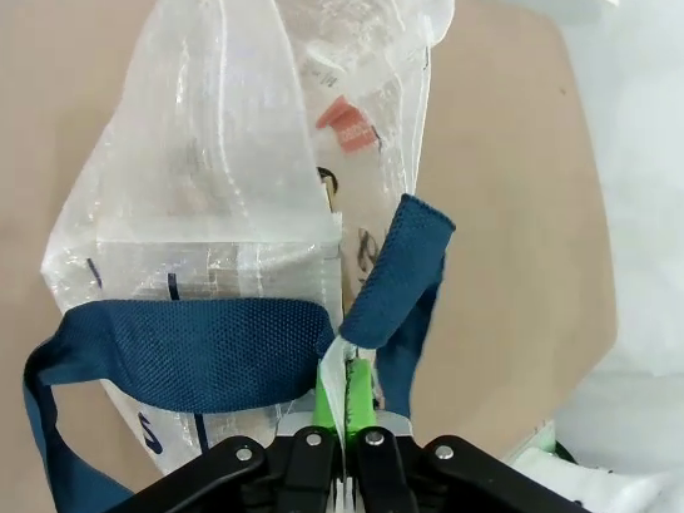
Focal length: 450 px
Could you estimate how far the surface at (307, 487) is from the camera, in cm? It's about 8.7 cm away.
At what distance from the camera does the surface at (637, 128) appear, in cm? 113.4 cm from the camera.
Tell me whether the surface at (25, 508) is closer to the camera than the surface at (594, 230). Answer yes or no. Yes.
